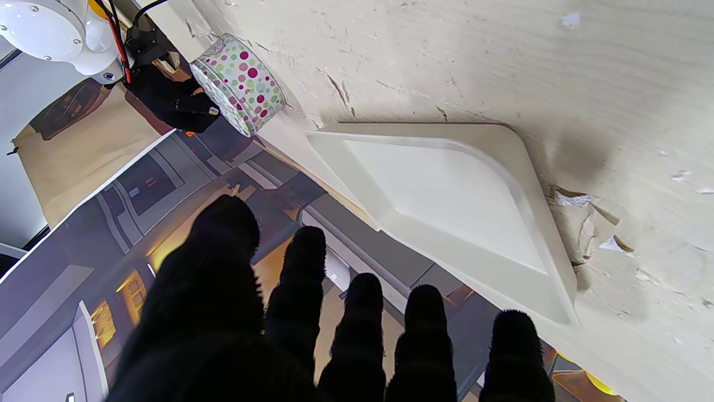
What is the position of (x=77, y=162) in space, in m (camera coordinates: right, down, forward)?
(-1.842, -0.302, 2.079)

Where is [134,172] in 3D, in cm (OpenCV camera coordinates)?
(-71.8, -11.7, 103.6)

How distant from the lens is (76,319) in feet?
2.560

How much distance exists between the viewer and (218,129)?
102.9 centimetres

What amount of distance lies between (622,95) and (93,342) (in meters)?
1.015

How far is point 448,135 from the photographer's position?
0.187 meters

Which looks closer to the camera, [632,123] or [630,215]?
[632,123]

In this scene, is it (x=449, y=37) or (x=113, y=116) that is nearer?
(x=449, y=37)

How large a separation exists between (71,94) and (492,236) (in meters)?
3.556

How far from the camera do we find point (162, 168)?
39.51 inches

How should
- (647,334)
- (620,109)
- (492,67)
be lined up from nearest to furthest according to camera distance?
(620,109) < (492,67) < (647,334)

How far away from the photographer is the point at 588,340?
0.357 m

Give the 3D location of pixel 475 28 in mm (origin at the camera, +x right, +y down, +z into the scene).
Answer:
(69, -94, 160)

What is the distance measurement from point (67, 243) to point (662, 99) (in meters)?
1.301

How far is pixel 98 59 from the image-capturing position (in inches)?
16.01

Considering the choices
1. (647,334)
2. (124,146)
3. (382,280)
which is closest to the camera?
(647,334)

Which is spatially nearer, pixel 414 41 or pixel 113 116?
pixel 414 41

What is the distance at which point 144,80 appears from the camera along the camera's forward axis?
470 mm

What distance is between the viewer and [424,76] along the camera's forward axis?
0.706 ft

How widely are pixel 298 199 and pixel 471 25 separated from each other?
62.8 centimetres

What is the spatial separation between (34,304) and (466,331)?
1.135m

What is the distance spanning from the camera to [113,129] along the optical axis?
2.217m

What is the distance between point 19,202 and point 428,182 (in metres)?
3.015
